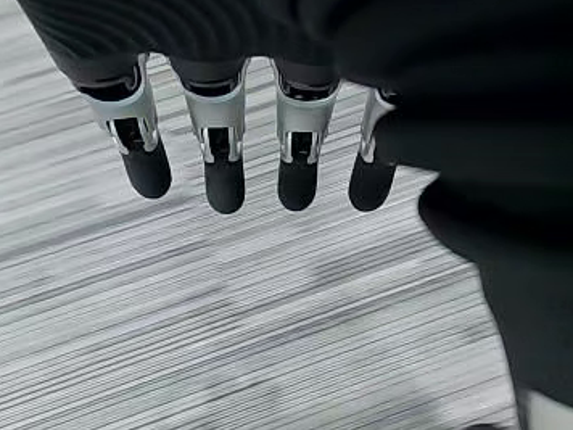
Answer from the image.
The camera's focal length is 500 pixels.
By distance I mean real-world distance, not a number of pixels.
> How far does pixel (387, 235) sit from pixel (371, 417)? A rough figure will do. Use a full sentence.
A string stretched from pixel (371, 417) to pixel (387, 235) would measure 22 centimetres.
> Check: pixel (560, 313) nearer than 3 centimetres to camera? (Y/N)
N
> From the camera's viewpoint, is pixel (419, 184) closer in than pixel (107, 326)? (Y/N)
N
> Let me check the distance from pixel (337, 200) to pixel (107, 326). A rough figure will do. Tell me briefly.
From pixel (337, 200) to pixel (107, 326) it is 32 centimetres.
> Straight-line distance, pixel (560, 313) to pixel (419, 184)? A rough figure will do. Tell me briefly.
The 3D distance between pixel (560, 313) and pixel (419, 184) comes to 61 centimetres.
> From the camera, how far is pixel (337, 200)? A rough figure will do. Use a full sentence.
Relative to the camera, pixel (337, 200) sits at a depth of 64 centimetres.
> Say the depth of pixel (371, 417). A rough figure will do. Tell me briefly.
The camera sees pixel (371, 417) at a depth of 52 centimetres.
